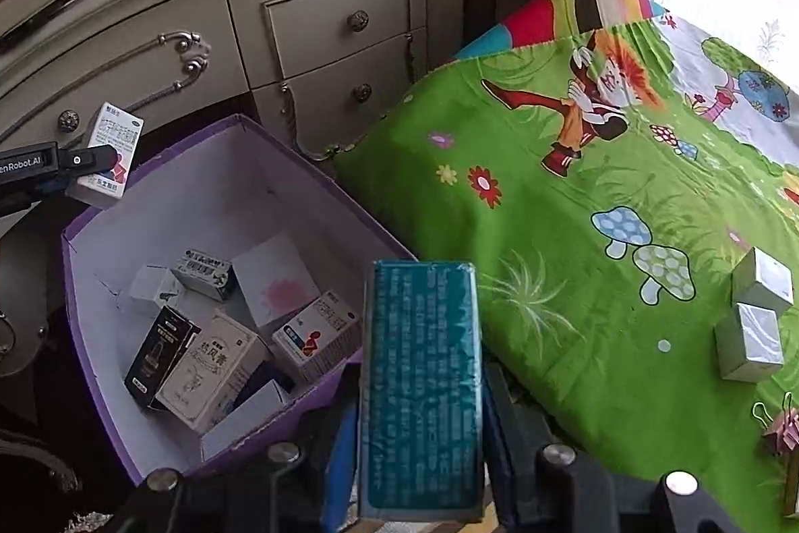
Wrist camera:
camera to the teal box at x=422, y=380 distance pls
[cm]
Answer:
~9.6 centimetres
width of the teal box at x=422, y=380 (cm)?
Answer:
~2.9 centimetres
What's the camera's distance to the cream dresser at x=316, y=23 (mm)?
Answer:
~424 millimetres
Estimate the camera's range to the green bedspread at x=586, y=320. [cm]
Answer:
~25.2 centimetres
